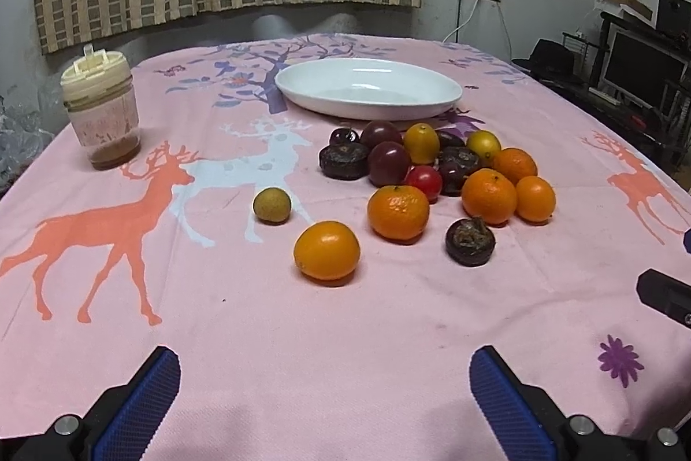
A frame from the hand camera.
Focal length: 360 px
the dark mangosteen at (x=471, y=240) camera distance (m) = 0.221
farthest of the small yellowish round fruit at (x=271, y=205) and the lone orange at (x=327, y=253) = small yellowish round fruit
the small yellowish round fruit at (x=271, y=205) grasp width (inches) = 1.1
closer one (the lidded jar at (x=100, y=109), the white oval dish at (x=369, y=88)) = lidded jar
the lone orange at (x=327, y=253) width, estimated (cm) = 3.9
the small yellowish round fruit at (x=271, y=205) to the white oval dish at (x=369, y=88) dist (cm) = 34.2
